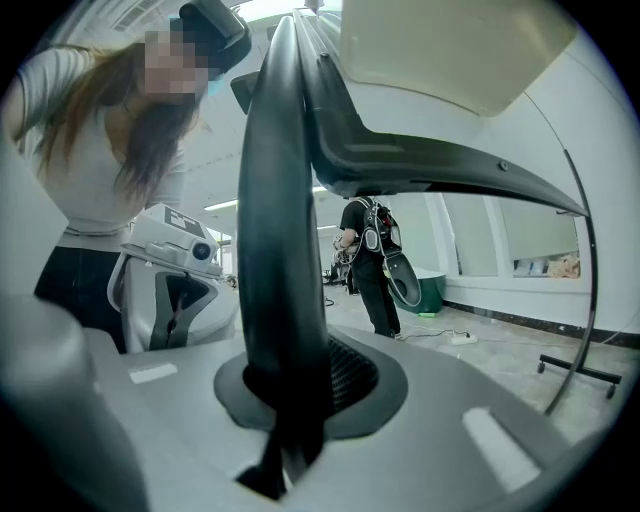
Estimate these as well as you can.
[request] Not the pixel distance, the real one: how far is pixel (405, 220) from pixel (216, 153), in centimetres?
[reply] 354.4
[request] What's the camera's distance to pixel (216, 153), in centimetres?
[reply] 180.9
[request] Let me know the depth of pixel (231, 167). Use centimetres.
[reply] 220.8
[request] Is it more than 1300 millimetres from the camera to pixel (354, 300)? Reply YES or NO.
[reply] YES.
